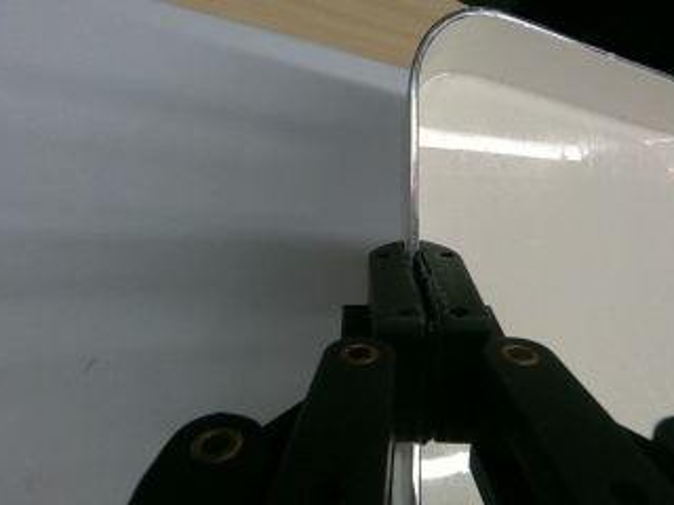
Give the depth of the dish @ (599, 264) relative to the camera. ~14.7 centimetres
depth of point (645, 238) ~15.6 centimetres
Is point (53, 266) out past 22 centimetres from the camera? no
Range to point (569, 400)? ~5.8 centimetres
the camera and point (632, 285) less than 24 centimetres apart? yes
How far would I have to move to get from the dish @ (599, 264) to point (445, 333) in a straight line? ~10.1 centimetres
